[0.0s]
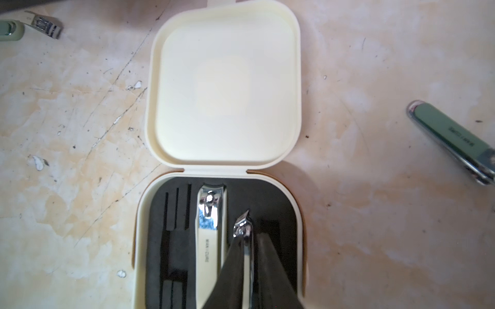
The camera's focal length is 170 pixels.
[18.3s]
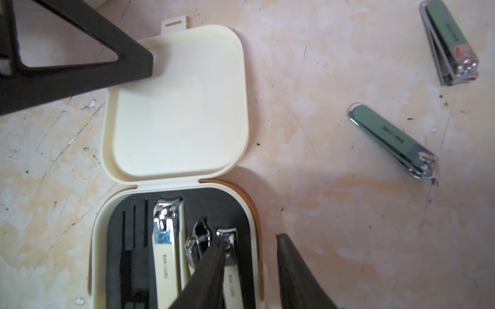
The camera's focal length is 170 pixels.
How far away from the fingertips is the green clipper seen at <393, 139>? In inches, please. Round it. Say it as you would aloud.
four inches
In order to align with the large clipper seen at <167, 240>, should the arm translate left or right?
left
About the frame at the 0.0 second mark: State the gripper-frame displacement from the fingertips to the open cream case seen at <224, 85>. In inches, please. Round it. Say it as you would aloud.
left: one inch / up: three inches / forward: three inches
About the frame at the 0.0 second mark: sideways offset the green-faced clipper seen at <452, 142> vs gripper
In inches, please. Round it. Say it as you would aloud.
right: five inches
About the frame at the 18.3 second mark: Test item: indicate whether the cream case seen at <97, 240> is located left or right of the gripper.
left
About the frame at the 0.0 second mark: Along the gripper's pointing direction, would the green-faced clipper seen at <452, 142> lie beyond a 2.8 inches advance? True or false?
false
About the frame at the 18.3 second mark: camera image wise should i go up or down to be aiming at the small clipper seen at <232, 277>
down
